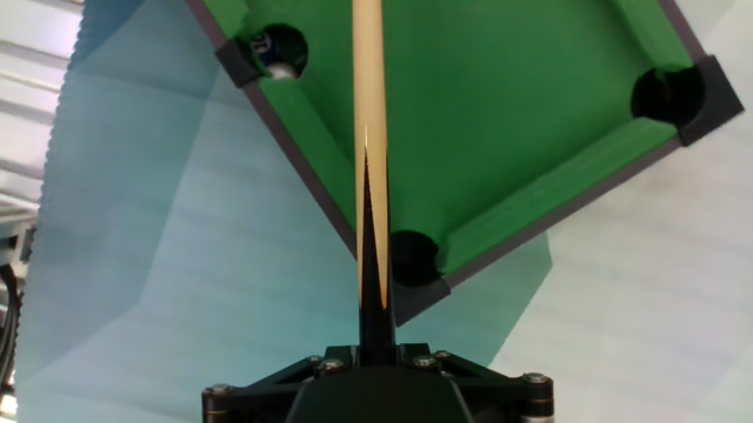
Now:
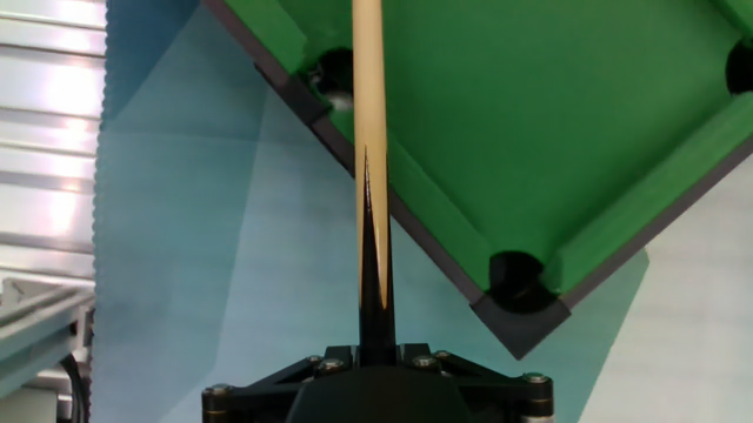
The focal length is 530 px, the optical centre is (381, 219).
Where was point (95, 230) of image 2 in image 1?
[49, 158]
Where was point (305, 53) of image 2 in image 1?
[245, 23]
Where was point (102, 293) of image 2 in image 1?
[45, 215]
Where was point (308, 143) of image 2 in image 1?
[254, 110]
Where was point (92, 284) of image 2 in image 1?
[36, 206]
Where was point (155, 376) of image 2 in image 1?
[84, 301]
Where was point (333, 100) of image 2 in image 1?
[274, 70]
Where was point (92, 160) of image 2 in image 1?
[56, 95]
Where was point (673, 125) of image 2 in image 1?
[574, 138]
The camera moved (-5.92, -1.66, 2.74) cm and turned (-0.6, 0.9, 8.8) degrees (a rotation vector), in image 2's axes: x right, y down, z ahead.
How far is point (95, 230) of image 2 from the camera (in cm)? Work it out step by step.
In image 1: (49, 158)
Lens distortion: small
With the camera's turn undone = (49, 158) rotated by (0.6, -0.9, -8.8) degrees = (31, 204)
Disparity in x = 31 − 95 = -64 px
Pixels from centre = 31 − 381 = -350 px
Depth = (focal length × move right − pixels from centre × move ahead) / disparity = (530 × (-5.92) − (-350) × 2.74) / (-64) = (-3137.6 − (-959)) / (-64) = -2178.6 / (-64) = 34.0 cm
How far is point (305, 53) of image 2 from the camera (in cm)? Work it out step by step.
In image 1: (245, 23)
Lens distortion: small
With the camera's turn undone = (245, 23) rotated by (0.6, -0.9, -8.8) degrees = (206, 40)
Disparity in x = 206 − 305 = -99 px
Pixels from centre = 206 − 381 = -175 px
Depth = (focal length × move right − pixels from centre × move ahead) / disparity = (530 × (-5.92) − (-175) × 2.74) / (-99) = (-3137.6 − (-479.5)) / (-99) = -2658.1 / (-99) = 26.8 cm
